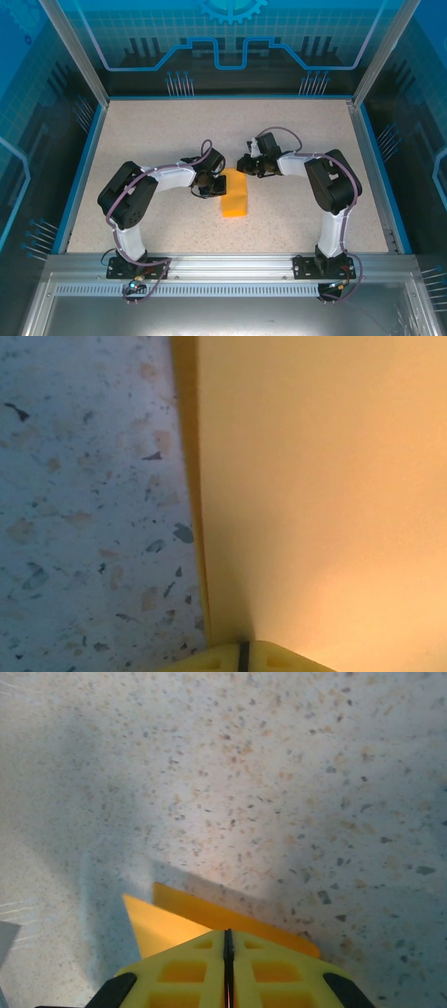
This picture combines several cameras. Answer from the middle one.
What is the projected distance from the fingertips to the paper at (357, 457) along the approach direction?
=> approx. 1.4cm
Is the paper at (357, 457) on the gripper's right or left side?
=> right
